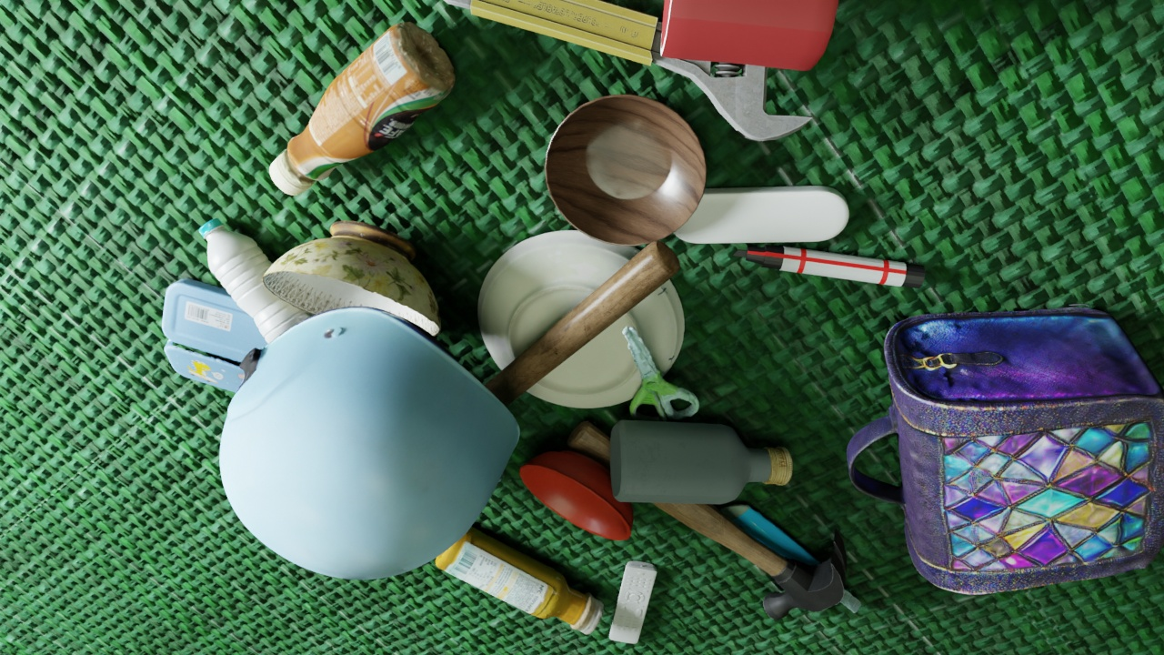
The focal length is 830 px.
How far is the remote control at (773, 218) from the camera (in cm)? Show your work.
Edges: (674, 231), (845, 226)
Actual size parallel to the image plane ≈ 13.2 cm
Size in the image = √((845 - 674)² + (231 - 226)²) = 171 px
Distance from the camera = focal length × actual size / size in the image = 830 × 13.2 / 171 = 64.1 cm
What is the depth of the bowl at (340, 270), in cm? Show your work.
Edges: (262, 277), (438, 307)
Actual size parallel to the image plane ≈ 14.5 cm
Size in the image = √((438 - 262)² + (307 - 277)²) = 179 px
Distance from the camera = focal length × actual size / size in the image = 830 × 14.5 / 179 = 67.2 cm
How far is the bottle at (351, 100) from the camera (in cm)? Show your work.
Edges: (274, 184), (439, 44)
Actual size parallel to the image plane ≈ 16.1 cm
Size in the image = √((439 - 274)² + (184 - 44)²) = 216 px
Distance from the camera = focal length × actual size / size in the image = 830 × 16.1 / 216 = 61.9 cm
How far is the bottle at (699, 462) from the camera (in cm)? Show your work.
Edges: (609, 460), (791, 467)
Actual size parallel to the image plane ≈ 16.5 cm
Size in the image = √((791 - 609)² + (467 - 460)²) = 182 px
Distance from the camera = focal length × actual size / size in the image = 830 × 16.5 / 182 = 75.2 cm
